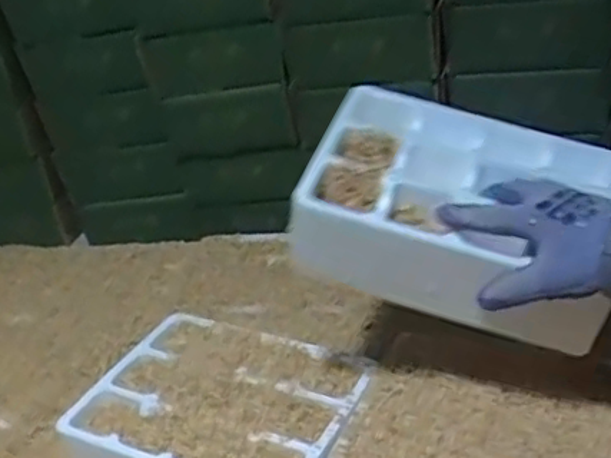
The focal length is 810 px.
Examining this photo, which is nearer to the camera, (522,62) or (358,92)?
(358,92)

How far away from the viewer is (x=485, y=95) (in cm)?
109.9

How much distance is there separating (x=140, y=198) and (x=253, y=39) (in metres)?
0.35

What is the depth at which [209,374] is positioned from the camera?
763 mm

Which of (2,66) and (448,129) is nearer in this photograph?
(448,129)

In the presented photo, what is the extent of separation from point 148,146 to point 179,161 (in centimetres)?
5.4

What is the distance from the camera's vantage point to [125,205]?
1342mm

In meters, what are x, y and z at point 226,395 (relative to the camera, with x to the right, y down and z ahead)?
(-0.071, 0.151, 0.733)

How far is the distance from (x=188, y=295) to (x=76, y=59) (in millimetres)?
402

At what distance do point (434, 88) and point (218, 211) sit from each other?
397 millimetres

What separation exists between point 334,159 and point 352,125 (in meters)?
0.06

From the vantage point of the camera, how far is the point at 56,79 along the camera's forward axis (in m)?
1.24

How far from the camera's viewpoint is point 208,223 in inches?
51.59

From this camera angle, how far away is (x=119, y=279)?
3.758ft

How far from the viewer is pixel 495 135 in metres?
0.70

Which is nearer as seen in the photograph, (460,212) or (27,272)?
(460,212)

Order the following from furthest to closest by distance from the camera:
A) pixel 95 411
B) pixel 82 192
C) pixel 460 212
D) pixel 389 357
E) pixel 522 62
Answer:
pixel 82 192 → pixel 522 62 → pixel 389 357 → pixel 95 411 → pixel 460 212

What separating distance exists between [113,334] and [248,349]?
0.28 m

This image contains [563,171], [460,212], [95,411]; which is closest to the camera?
[460,212]

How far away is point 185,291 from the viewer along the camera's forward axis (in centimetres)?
110.0

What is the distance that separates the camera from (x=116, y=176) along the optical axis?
130.9cm

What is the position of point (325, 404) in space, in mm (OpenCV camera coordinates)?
(18, 155, 713)

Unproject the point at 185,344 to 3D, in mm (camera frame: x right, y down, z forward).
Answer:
(-121, 116, 821)
